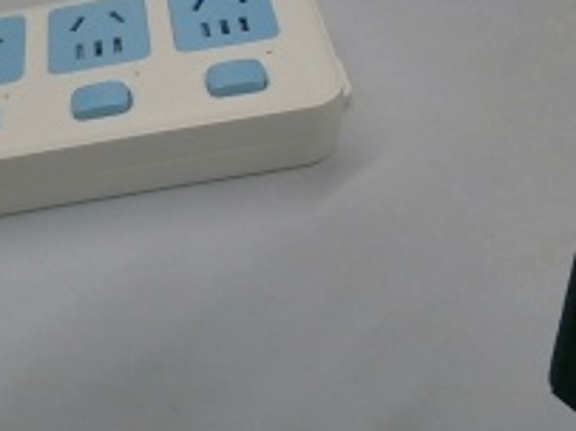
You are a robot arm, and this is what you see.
Query: Can the camera see the power strip right now?
Result: yep
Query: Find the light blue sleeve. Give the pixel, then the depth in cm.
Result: I'd need a view that shows the light blue sleeve, and this one doesn't.
Query: In this picture, how far from the camera is the spot at pixel column 106, row 86 in cm? Use a full sentence.
Result: In camera coordinates, the spot at pixel column 106, row 86 has a depth of 18.7 centimetres.
Query: If I drew a straight line from the spot at pixel column 407, row 219 to the spot at pixel column 452, row 225, how long would it be in cm? Use a full sentence.
Result: The actual distance between the spot at pixel column 407, row 219 and the spot at pixel column 452, row 225 is close to 1.3 centimetres.
